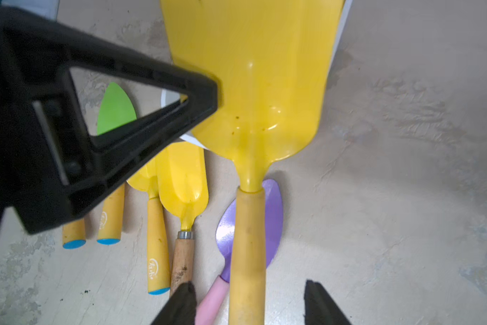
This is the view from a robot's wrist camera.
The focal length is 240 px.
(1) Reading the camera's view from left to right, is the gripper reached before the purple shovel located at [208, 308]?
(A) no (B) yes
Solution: A
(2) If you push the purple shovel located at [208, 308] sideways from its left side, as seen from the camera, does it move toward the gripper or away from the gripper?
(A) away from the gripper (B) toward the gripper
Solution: B
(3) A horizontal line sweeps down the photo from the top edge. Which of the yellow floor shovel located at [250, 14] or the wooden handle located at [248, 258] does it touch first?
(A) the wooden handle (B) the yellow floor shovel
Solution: B
